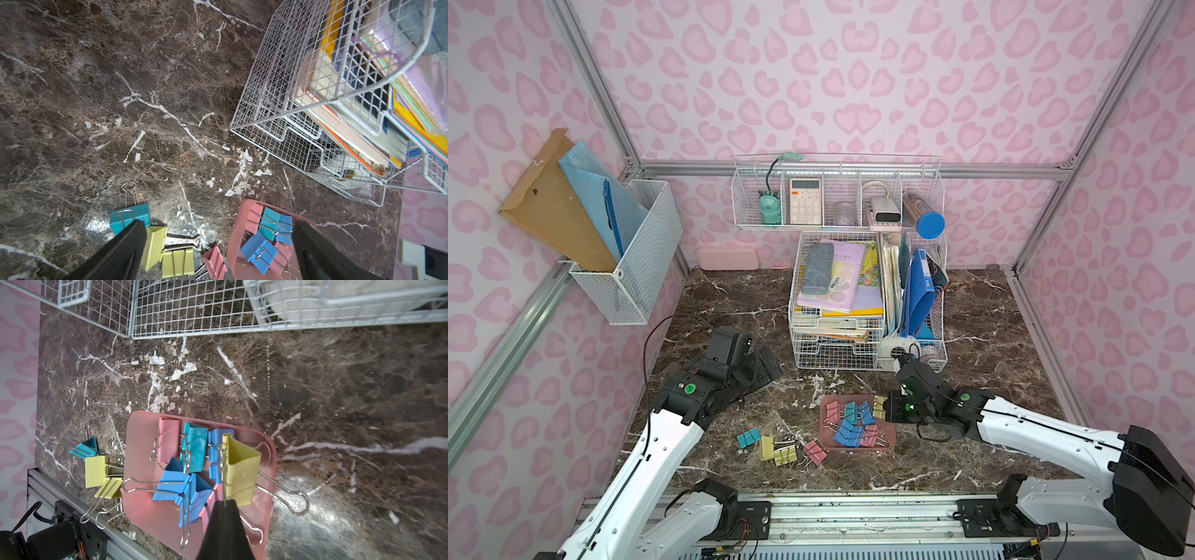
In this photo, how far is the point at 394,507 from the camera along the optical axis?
12.2 centimetres

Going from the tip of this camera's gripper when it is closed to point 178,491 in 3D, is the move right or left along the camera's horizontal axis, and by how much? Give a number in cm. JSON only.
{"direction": "left", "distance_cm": 5.4}

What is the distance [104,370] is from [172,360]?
172mm

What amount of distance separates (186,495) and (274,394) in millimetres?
143

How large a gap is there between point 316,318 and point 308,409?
0.233 ft

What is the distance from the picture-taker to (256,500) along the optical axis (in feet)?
0.56

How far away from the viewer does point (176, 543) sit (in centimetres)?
20.8

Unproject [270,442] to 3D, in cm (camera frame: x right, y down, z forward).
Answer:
(5.0, 2.1, 16.3)

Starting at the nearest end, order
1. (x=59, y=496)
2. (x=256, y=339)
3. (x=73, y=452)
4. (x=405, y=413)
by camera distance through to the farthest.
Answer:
(x=405, y=413) → (x=256, y=339) → (x=73, y=452) → (x=59, y=496)

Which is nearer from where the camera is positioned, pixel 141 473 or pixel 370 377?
pixel 370 377

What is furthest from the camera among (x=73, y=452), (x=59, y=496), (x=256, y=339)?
(x=59, y=496)

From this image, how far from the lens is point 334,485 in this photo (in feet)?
0.46

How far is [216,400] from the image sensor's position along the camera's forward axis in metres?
0.19

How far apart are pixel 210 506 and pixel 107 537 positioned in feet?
0.85

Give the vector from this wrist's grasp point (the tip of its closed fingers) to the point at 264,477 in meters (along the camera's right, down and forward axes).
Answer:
(0.044, 0.006, 0.070)

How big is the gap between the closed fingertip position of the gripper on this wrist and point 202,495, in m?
0.09

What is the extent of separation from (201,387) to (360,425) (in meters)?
0.16

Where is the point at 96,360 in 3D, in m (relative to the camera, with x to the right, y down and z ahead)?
(-0.249, -0.111, 0.309)

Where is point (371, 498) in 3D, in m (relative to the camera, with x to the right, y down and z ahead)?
(0.122, 0.059, 0.128)

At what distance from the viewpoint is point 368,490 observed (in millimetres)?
129

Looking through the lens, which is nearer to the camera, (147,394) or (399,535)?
(399,535)

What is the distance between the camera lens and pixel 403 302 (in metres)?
0.10

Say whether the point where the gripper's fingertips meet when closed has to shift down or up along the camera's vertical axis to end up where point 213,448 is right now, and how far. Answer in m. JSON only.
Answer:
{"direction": "up", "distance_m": 0.023}

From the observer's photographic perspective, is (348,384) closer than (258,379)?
Yes

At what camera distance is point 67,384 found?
1.189 ft

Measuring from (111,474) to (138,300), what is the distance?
0.28m

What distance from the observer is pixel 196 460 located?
18.2 centimetres
